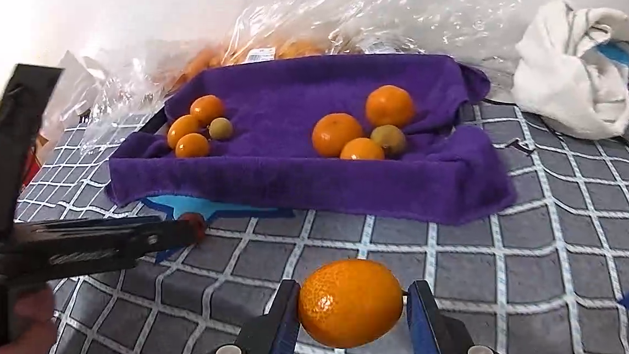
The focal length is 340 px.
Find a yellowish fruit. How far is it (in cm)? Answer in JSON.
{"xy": [389, 137], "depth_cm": 25.8}
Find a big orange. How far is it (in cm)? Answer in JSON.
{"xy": [389, 105], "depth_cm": 27.6}
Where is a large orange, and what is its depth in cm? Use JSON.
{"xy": [352, 299], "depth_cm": 10.3}
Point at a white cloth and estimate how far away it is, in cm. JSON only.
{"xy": [562, 81], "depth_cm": 24.7}
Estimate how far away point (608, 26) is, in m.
0.244
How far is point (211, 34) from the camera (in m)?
0.526
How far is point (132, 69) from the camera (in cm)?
42.2
